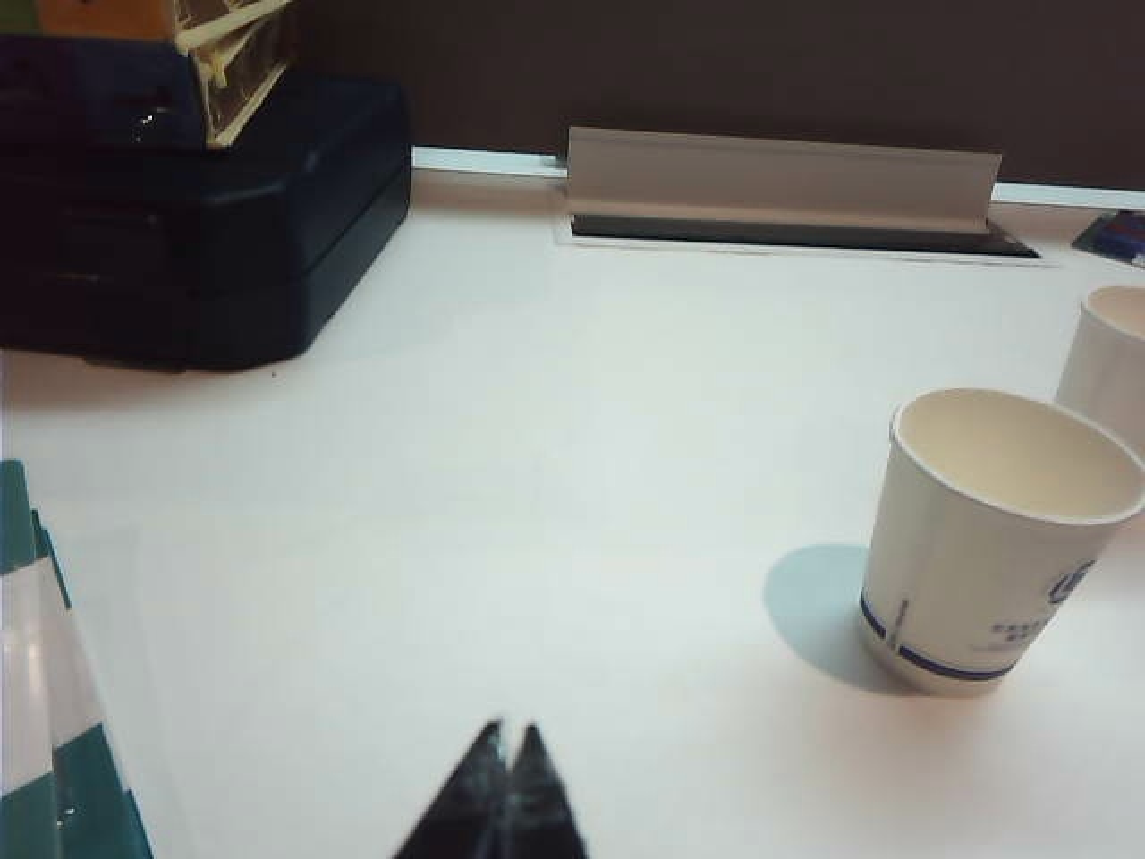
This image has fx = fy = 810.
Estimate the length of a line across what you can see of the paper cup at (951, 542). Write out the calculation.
Physical size ~ 10.2 cm
Edges: (869, 645), (1061, 408)
Apparent size = sqrt((1061 - 869)**2 + (645 - 408)**2) = 305 px
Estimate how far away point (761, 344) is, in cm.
48.4
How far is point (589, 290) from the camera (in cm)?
52.8
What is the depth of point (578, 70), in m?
0.66
